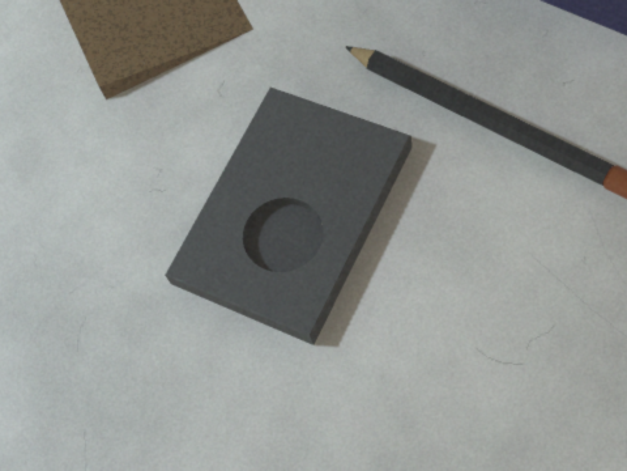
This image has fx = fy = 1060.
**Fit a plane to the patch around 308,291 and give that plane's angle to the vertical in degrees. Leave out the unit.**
90

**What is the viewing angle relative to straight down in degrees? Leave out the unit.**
26

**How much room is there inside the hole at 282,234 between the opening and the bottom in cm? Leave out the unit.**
0.5

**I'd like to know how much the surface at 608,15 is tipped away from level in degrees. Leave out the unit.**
90

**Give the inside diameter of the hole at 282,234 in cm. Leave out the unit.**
2.5

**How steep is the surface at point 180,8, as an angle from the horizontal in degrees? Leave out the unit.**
8

